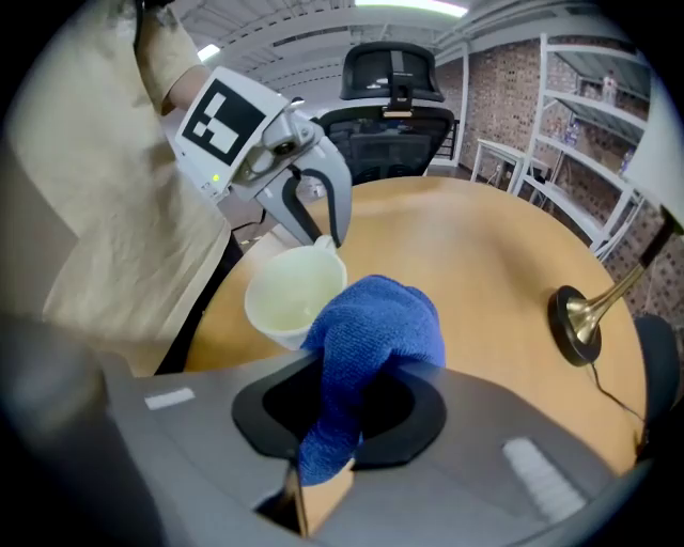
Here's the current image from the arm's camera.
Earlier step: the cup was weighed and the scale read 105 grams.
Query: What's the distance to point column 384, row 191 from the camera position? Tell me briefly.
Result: The depth of point column 384, row 191 is 41.4 cm.
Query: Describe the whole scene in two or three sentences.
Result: A gripper in the foreground holds a blue cloth over a round wooden table, next to a white cup held by a second gripper. A person in beige clothing stands on the left, and an object with a brass stem and black base stands on the right of the table. Behind the table are a black office chair, white shelves and a brick-patterned wall.
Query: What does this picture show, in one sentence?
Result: It shows two grippers at a round wooden table, one holding a blue cloth and the other holding a white cup.
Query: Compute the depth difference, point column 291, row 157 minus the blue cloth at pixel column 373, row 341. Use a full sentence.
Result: The depth of point column 291, row 157 exceeds that of the blue cloth at pixel column 373, row 341 by 4.7 cm.
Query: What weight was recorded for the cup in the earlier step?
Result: 105 grams
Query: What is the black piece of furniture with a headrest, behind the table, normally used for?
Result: It is normally used for sitting on.
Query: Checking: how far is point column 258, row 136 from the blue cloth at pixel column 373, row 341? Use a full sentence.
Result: Point column 258, row 136 and the blue cloth at pixel column 373, row 341 sit about 15.5 cm from each other.
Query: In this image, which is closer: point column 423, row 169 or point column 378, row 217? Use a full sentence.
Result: Weighing point column 423, row 169 against point column 378, row 217 for camera distance, the nearer is point column 378, row 217.
